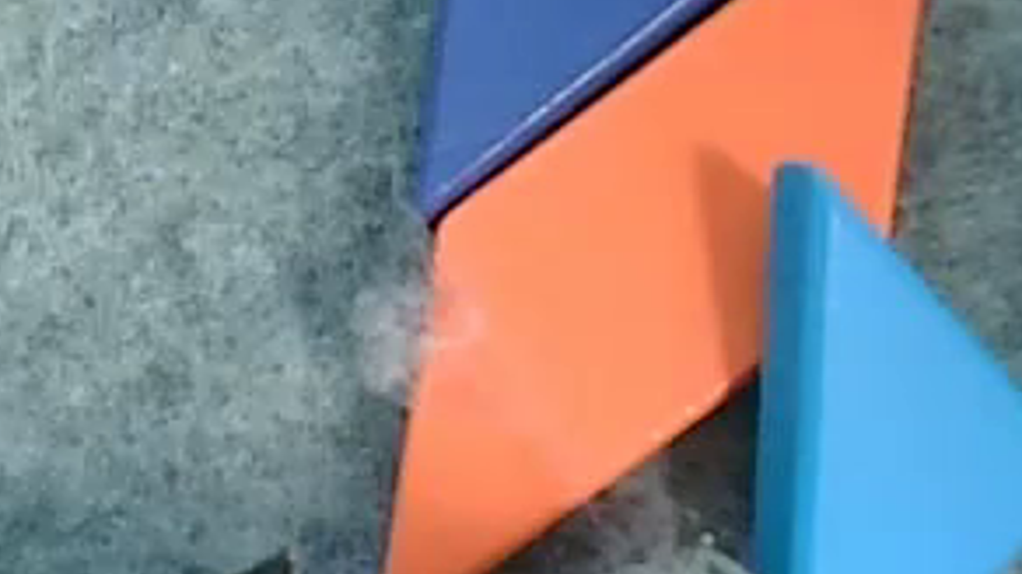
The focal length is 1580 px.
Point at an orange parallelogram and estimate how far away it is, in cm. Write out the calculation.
Pixel: (596, 278)
Opposite edges: (566, 128), (749, 372)
Apparent size = √((749 − 566)² + (372 − 128)²) = 305 px
Actual size ≈ 2.4 cm
Distance from the camera = focal length × actual size / apparent size = 1580 × 2.4 / 305 = 12.4 cm
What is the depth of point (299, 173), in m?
0.141
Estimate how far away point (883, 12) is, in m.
0.123
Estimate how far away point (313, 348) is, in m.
0.139
